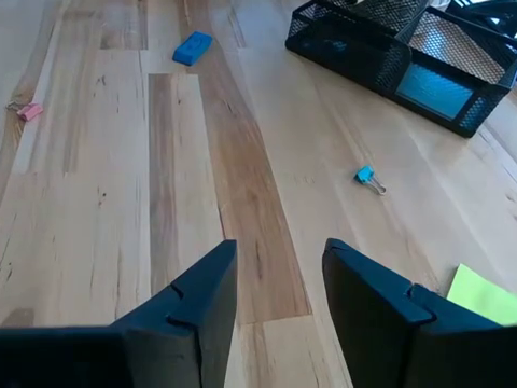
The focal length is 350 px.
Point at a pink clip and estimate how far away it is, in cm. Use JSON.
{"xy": [28, 112], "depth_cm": 26.2}
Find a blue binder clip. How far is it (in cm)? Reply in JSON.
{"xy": [366, 178], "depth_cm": 26.3}
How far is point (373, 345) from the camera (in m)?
0.07
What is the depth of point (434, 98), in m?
0.34
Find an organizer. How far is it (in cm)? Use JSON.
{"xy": [433, 60], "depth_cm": 38.1}
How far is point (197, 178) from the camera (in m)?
0.25
